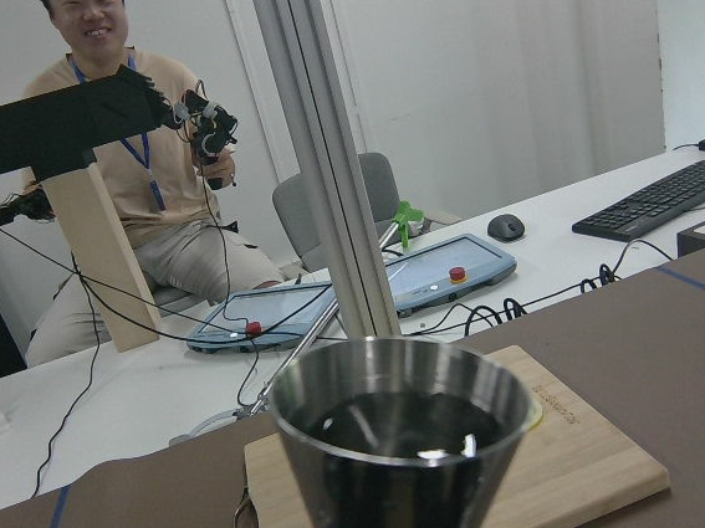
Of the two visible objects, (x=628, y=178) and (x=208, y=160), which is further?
(x=628, y=178)

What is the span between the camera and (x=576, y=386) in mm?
602

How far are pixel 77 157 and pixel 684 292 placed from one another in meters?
1.062

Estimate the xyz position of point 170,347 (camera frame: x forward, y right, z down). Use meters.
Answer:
(1.216, -0.384, 0.177)

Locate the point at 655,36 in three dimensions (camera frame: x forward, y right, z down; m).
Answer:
(2.216, 1.151, -0.864)

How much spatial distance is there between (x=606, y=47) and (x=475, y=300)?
71.75 inches

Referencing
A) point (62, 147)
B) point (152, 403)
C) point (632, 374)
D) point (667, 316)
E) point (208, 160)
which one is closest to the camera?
point (632, 374)

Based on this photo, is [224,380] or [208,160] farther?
[208,160]

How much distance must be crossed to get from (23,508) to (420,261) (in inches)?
32.77

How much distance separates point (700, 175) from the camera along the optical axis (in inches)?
50.67

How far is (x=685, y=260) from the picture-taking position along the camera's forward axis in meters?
0.789

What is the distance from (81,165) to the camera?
1135mm

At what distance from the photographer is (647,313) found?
691mm

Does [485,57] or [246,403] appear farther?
[485,57]

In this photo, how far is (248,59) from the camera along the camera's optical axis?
94.63 inches

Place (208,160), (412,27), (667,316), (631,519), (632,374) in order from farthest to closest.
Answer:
(412,27) → (208,160) → (667,316) → (632,374) → (631,519)

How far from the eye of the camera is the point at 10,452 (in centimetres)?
97.7

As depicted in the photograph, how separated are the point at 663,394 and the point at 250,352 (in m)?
0.728

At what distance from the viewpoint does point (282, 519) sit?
50.8 centimetres

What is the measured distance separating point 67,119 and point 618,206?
3.726 ft

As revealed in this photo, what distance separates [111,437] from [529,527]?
736mm

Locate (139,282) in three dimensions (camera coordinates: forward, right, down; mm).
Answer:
(1251, -463, 41)

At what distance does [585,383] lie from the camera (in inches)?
23.81
